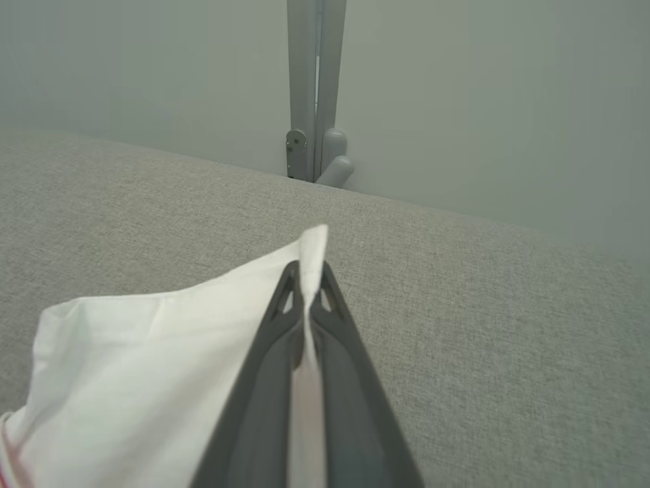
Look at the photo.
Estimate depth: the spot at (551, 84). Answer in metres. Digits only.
0.376
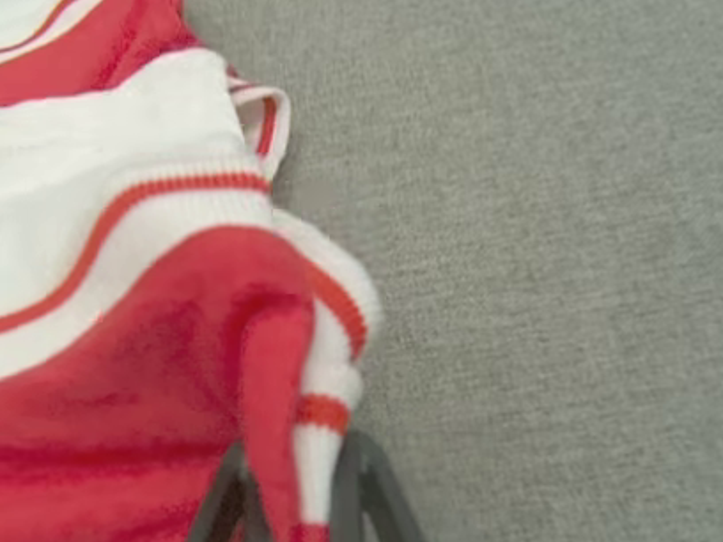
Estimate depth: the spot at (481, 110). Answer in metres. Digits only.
0.218
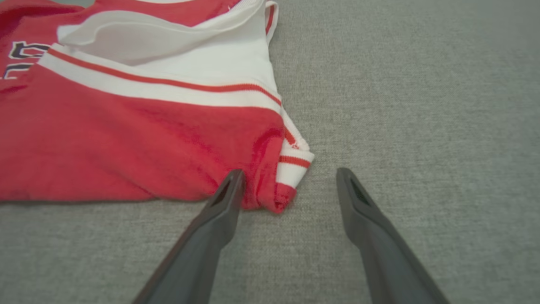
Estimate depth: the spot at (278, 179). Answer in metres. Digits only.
0.105
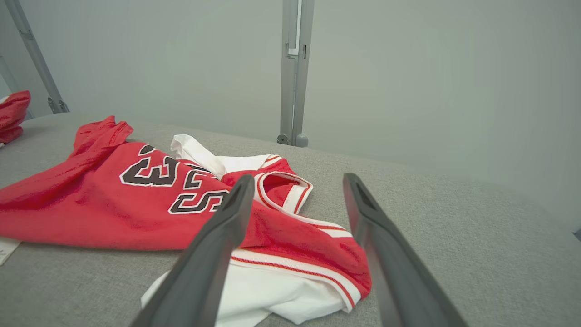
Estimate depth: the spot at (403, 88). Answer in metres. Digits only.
0.537
